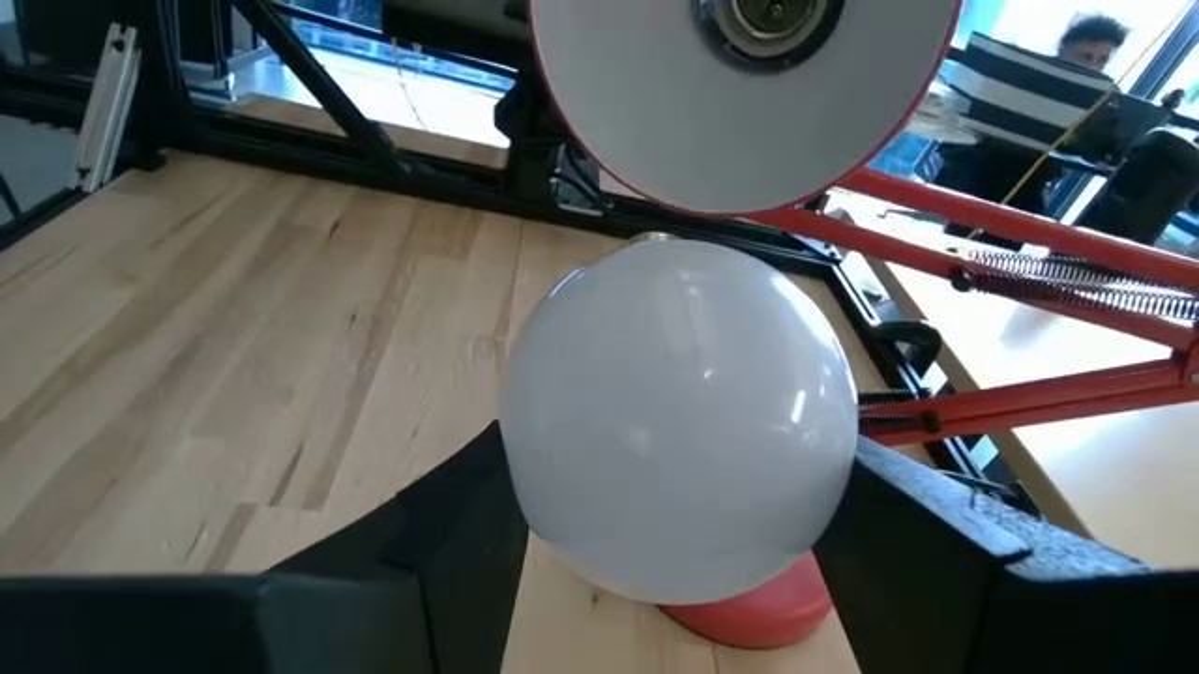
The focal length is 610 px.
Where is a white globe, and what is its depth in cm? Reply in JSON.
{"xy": [680, 395], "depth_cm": 7.7}
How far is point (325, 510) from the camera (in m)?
0.334
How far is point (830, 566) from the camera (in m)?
0.090
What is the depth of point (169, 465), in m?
0.332
